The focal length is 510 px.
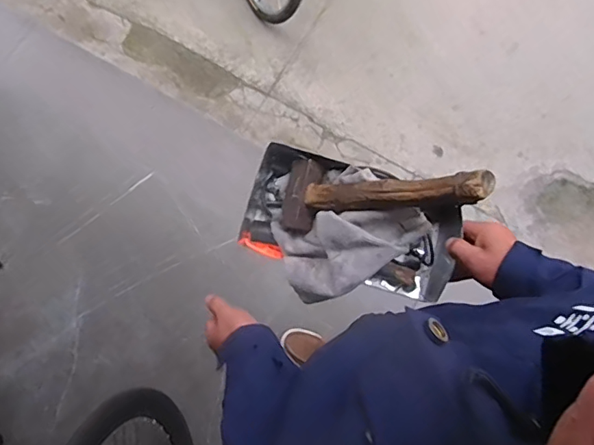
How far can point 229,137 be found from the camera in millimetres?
1825

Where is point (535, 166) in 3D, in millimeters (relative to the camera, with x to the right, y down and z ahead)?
(918, -218, 1901)

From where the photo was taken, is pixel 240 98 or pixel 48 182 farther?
pixel 240 98

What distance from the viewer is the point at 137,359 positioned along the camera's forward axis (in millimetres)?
1496

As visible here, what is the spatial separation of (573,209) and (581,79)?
1.892 ft

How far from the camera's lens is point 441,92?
2.031 meters

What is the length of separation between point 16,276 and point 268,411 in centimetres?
134.8

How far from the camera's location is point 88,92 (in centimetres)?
172.6

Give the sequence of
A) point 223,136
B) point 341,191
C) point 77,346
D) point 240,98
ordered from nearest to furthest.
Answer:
point 341,191 → point 77,346 → point 223,136 → point 240,98

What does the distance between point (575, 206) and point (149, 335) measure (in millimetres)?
1545

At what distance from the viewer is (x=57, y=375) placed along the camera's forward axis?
4.917 feet

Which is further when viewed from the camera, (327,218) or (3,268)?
(3,268)

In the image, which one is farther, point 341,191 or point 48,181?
point 48,181

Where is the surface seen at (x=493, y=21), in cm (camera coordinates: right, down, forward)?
(83.3, -85.2, 210.3)

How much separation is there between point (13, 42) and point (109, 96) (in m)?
0.391

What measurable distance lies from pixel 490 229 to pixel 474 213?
1326 mm

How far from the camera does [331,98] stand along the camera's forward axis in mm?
2047

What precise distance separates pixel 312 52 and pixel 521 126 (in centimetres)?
89.4

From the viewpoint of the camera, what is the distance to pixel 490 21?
2104 mm

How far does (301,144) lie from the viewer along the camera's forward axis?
1.969m

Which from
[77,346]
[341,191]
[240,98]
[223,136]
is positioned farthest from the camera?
[240,98]

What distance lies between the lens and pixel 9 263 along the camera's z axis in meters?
1.580

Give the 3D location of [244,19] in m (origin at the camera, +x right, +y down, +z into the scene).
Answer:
(-0.216, -0.838, 2.105)
